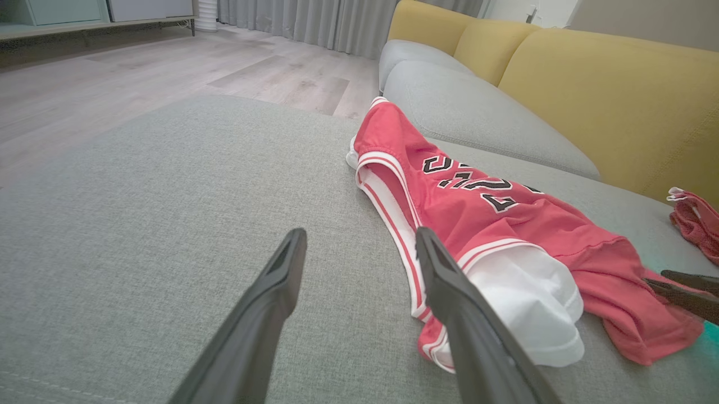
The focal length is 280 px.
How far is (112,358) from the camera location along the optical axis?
0.156 m

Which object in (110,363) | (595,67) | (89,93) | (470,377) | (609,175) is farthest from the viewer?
(89,93)

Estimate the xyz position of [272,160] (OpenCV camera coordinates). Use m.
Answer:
(-0.100, -0.062, 0.312)

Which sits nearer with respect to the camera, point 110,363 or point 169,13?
point 110,363

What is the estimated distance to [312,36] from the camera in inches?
130.44

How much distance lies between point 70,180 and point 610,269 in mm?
501

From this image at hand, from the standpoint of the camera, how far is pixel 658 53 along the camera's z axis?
0.683 meters

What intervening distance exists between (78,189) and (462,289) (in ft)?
1.062

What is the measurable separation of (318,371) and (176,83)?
180.5 cm

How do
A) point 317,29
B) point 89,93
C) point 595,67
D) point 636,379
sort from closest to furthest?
point 636,379 < point 595,67 < point 89,93 < point 317,29

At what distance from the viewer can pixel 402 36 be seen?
2.551 m

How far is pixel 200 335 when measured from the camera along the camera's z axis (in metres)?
0.171

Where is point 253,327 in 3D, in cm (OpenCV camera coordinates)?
(-2.6, 2.8, 6.6)

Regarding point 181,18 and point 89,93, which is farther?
point 181,18

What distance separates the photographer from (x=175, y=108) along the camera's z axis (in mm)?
402

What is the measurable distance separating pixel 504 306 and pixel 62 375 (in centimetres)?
26.8

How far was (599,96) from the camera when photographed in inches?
32.44

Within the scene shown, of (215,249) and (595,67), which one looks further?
(595,67)

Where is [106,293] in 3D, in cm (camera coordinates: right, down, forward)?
(-16.8, 5.3, 17.5)

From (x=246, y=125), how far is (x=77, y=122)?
111.0cm

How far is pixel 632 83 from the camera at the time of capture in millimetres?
722

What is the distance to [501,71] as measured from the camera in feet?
5.120

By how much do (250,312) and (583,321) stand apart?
0.279 metres
